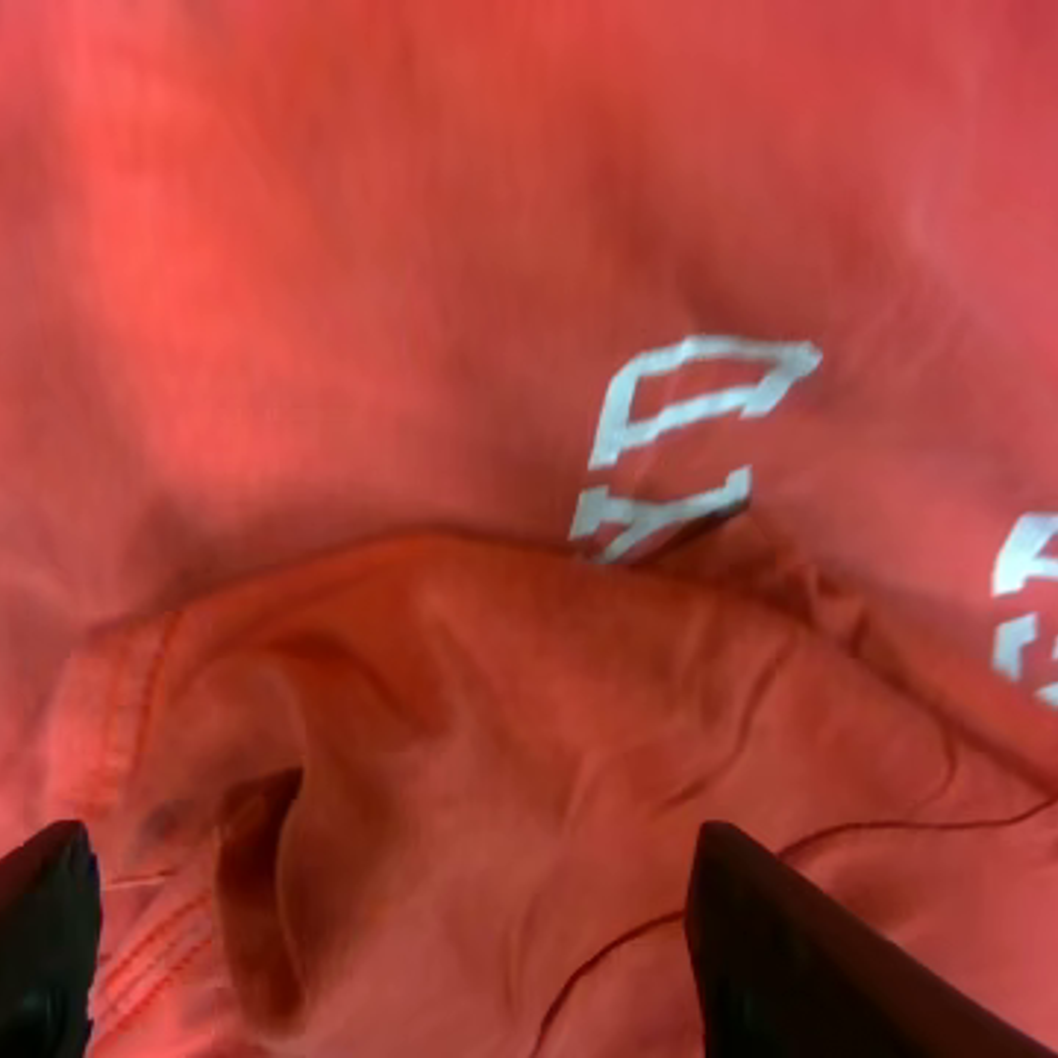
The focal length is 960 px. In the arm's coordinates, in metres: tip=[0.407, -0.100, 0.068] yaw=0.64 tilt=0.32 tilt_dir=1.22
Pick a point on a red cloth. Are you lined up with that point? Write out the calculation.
Red cloth: at (421, 739)
Going straight down, the gripper lands at: (287, 628)
Offset right in the image ≈ 0.021 m
Offset up in the image ≈ -0.018 m
Image right, in the arm's axes = (cos(yaw), sin(yaw)) = (cos(0.64), sin(0.64)) = (0.802, 0.597)
Image up, in the arm's axes = (-sin(yaw), cos(yaw)) = (-0.597, 0.802)
Move = offset right · image right + offset up · image up = 0.021 · (0.802, 0.597) + (-0.018) · (-0.597, 0.802) = (0.028, -0.002) m
Goal = tip + move = (0.407, -0.100) + (0.028, -0.002) = (0.435, -0.102) m
Distance to move = √(0.028² + (-0.002)²) = 0.028 m
Lined up (within 0.02 m)? 0.028 ≥ 0.02, so no
